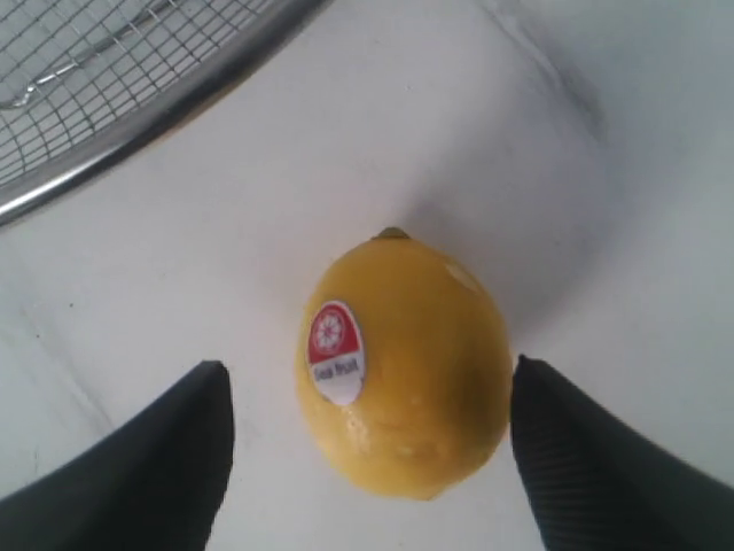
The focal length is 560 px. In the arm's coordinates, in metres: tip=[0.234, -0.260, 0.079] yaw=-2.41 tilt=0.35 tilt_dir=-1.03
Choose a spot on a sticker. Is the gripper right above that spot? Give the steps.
Sticker: at (335, 355)
Where the gripper would land: (371, 397)
Error right in the image ≈ -0.008 m
Error up in the image ≈ 0.008 m
Image right, in the arm's axes = (cos(yaw), sin(yaw)) = (cos(-2.41), sin(-2.41)) = (-0.744, -0.668)
Image up, in the arm's axes = (-sin(yaw), cos(yaw)) = (0.668, -0.744)
Move = error right × image right + error up × image up = -0.008 × (-0.744, -0.668) + 0.008 × (0.668, -0.744) = (0.011, -0.001) m
Target = tip + move = (0.234, -0.260) + (0.011, -0.001) = (0.245, -0.261) m
Length of the move = √(0.011² + (-0.001)²) = 0.011 m
Lined up (within 0.02 m)? 0.011 < 0.02, so yes
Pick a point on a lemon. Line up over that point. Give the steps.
Lemon: at (404, 364)
Where the gripper would land: (371, 397)
Error right in the image ≈ 0.007 m
Error up in the image ≈ 0.007 m
Image right, in the arm's axes = (cos(yaw), sin(yaw)) = (cos(-2.41), sin(-2.41)) = (-0.744, -0.668)
Image up, in the arm's axes = (-sin(yaw), cos(yaw)) = (0.668, -0.744)
Move = error right × image right + error up × image up = 0.007 × (-0.744, -0.668) + 0.007 × (0.668, -0.744) = (-0.001, -0.010) m
Target = tip + move = (0.234, -0.260) + (-0.001, -0.010) = (0.233, -0.270) m
Length of the move = √((-0.001)² + (-0.010)²) = 0.010 m
Lined up to begin with (within 0.02 m)? 0.010 < 0.02, so yes
